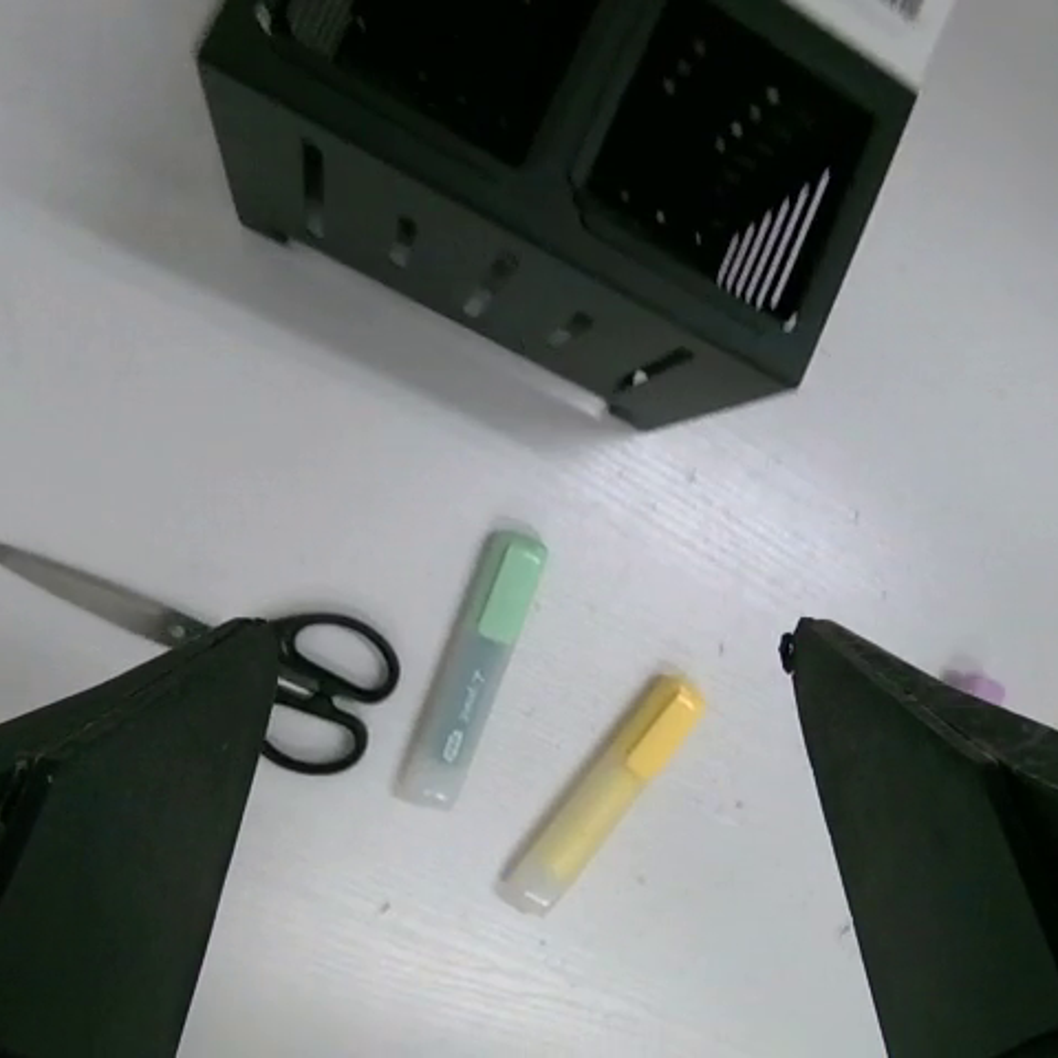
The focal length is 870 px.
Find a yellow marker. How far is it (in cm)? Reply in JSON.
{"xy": [655, 728], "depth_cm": 37.3}
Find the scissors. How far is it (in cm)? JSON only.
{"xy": [311, 688], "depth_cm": 34.3}
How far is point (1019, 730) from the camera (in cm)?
9.5
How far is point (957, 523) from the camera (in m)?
0.43
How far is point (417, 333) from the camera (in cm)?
35.8
